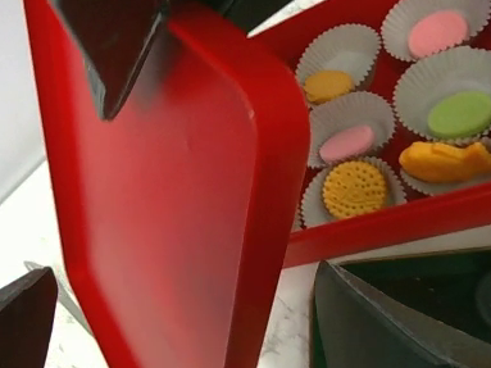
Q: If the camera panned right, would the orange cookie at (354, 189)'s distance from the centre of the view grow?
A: no
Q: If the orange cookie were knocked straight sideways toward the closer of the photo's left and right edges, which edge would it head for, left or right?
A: right
